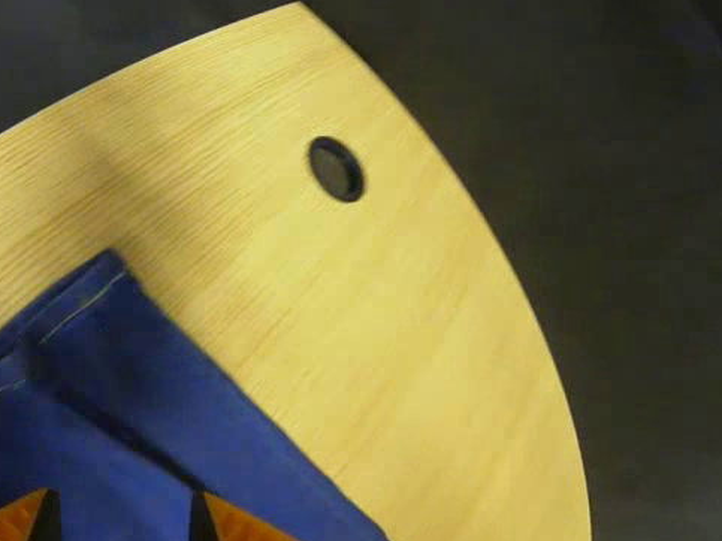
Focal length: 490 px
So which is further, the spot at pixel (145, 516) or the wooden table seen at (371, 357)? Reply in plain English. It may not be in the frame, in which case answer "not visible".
Comparing the spot at pixel (145, 516) with the wooden table seen at (371, 357), the object at greater depth is the wooden table seen at (371, 357).
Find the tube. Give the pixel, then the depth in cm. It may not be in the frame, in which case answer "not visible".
not visible
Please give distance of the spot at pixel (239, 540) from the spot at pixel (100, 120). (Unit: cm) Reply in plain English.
Between the spot at pixel (239, 540) and the spot at pixel (100, 120), the distance is 28.1 centimetres.
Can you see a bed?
No
